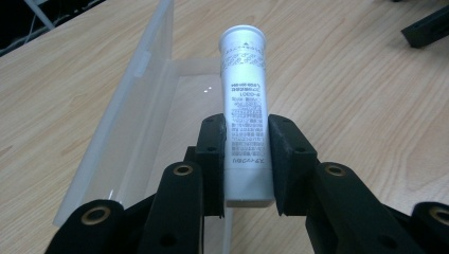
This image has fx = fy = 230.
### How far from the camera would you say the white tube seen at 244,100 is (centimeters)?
10.6

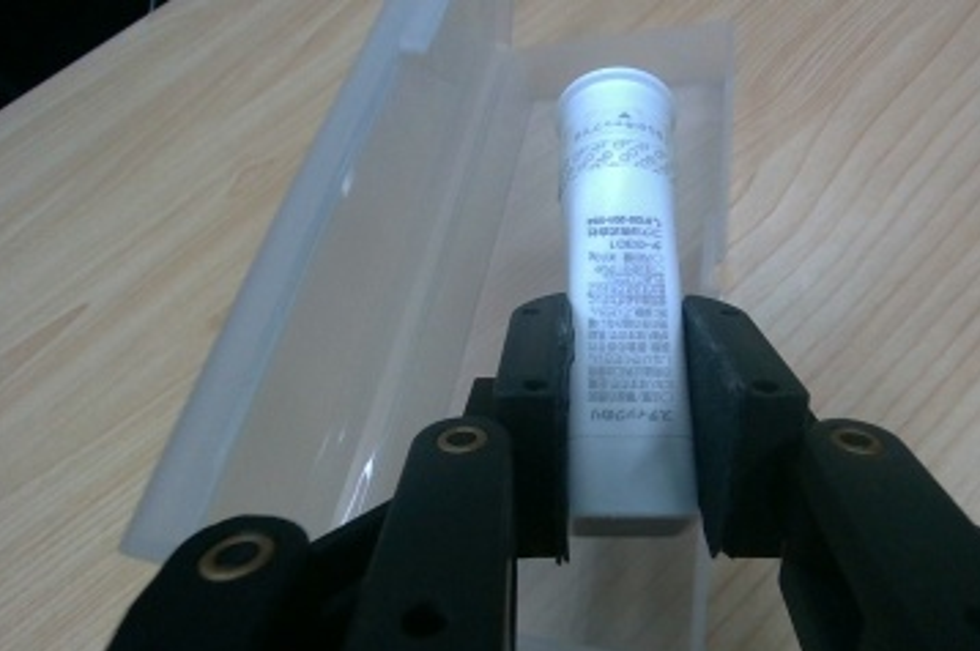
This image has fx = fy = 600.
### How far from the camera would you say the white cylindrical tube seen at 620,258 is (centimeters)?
10.5

